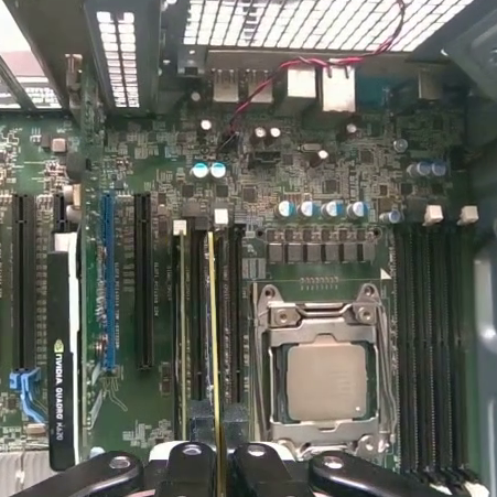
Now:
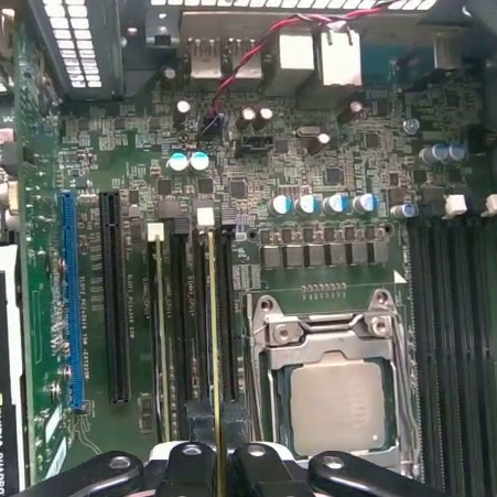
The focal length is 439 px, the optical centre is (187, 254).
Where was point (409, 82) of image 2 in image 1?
[400, 107]
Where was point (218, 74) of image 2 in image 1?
[236, 98]
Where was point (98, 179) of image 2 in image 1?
[133, 182]
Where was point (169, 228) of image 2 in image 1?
[190, 225]
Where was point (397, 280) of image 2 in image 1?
[383, 276]
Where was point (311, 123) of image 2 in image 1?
[313, 141]
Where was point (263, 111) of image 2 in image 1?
[273, 130]
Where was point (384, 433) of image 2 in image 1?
[365, 405]
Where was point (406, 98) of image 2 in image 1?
[397, 121]
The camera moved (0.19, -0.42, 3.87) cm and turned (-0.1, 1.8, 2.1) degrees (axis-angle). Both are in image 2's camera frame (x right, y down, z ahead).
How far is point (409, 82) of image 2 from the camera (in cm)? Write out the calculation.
In image 1: (400, 107)
Lens distortion: small
Corrected for the turn = (400, 107) rotated by (0.1, -1.8, -2.1) degrees = (378, 101)
Disparity in x = 378 - 409 = -31 px
Pixels from centre = 378 - 187 = 191 px
Depth = (focal length * move right - pixels from centre * move ahead) / disparity = (439 * 0.19 - 191 * 3.87) / (-31) = (83.41 - 739.17) / (-31) = -655.76 / (-31) = 21.2 cm
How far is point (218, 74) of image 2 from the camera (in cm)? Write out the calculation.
In image 1: (236, 98)
Lens distortion: small
Corrected for the turn = (236, 98) rotated by (0.1, -1.8, -2.1) degrees = (216, 96)
Disparity in y = 96 - 74 = 22 px
Pixels from centre = 96 - 254 = -158 px
Depth = (focal length * move down - pixels from centre * move ahead) / disparity = (439 * (-0.42) - (-158) * 3.87) / 22 = (-184.38 - (-611.46)) / 22 = 427.08 / 22 = 19.4 cm
